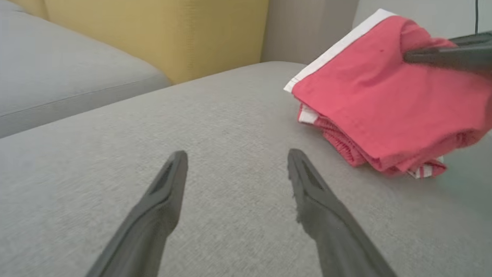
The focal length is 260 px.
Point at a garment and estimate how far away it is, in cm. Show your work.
Location: (397, 109)
Opposite edges: (347, 34), (444, 154)
Size in pixels = √((444 − 347)² + (154 − 34)²) = 154 px
Physical size ≈ 15.7 cm
Distance = focal length × physical size ÷ size in pixels = 260 × 15.7 ÷ 154 = 26.5 cm
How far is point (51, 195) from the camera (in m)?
0.199
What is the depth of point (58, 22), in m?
1.148
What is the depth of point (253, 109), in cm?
36.1
